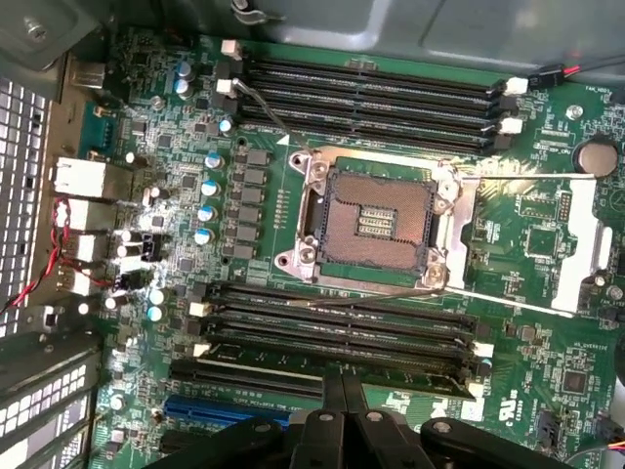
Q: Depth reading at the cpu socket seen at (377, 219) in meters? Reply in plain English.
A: About 0.214 m from the camera.
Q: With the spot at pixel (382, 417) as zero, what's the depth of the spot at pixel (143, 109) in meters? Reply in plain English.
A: Estimated 0.110 m.
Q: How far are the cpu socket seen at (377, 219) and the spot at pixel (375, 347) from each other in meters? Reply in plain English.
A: roughly 0.070 m
